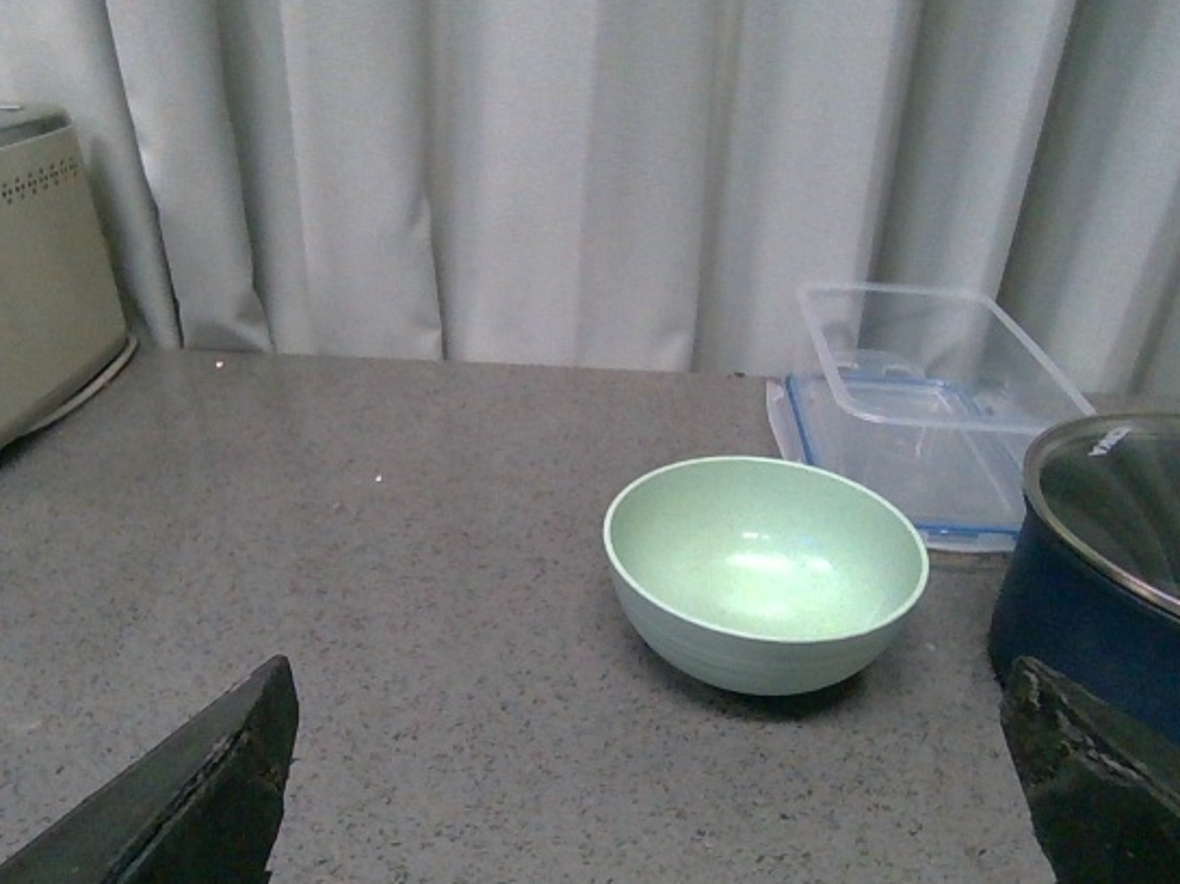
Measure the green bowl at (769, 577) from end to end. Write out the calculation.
Physical size ≈ 12.7 cm
Opposite edges: (613, 576), (927, 576)
Size in the image = 927 - 613 = 314 px
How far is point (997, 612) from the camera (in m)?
0.391
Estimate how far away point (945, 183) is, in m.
0.611
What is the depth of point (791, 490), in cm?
42.4
